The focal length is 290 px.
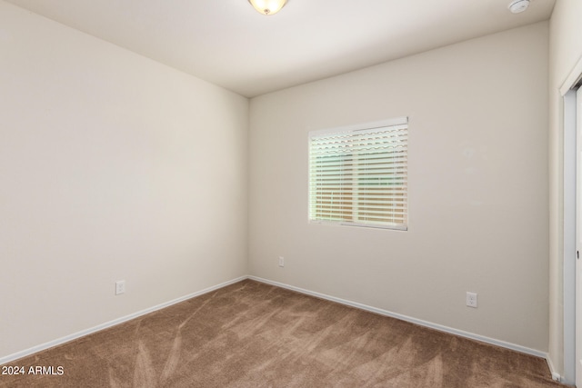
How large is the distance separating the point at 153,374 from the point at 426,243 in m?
2.52

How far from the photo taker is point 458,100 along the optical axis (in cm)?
257

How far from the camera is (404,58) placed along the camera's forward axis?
9.45ft

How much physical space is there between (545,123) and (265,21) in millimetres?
2353

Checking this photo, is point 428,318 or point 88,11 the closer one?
point 88,11

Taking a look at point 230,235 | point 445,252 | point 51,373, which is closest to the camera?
point 51,373

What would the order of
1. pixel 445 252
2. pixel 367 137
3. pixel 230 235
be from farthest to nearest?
pixel 230 235 > pixel 367 137 > pixel 445 252

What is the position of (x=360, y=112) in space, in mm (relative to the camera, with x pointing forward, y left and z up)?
(3168, -771, 907)

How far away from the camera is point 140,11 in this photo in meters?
2.21

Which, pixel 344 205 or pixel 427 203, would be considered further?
pixel 344 205

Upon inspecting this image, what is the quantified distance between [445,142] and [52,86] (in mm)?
3417

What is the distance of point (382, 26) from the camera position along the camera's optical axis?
2371 millimetres

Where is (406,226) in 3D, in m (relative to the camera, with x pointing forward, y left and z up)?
(2.89, -1.17, -0.33)

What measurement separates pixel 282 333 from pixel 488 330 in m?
1.78

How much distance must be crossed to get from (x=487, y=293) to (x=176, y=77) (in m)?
3.80

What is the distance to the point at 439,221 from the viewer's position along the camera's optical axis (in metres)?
2.67

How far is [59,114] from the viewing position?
7.82 feet

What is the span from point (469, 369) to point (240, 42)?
327cm

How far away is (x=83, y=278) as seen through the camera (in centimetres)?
252

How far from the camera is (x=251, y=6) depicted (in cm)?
213

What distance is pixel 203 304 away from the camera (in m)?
3.24

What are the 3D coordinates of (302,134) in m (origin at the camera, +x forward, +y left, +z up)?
(3.65, -0.15, 0.76)

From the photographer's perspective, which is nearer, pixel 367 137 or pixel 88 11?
pixel 88 11
